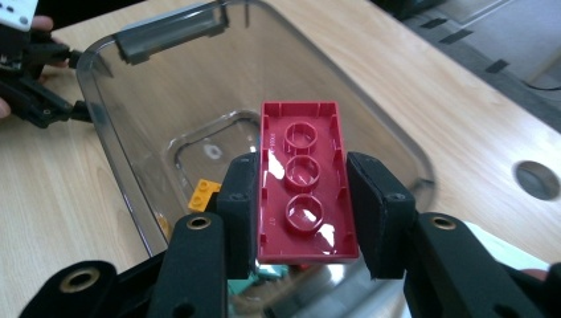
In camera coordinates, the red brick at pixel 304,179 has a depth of 0.10 m.
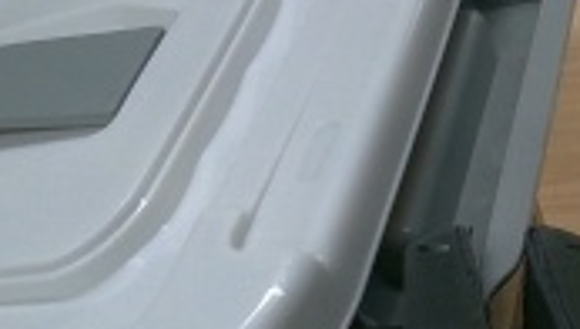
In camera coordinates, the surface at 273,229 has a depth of 0.10 m.
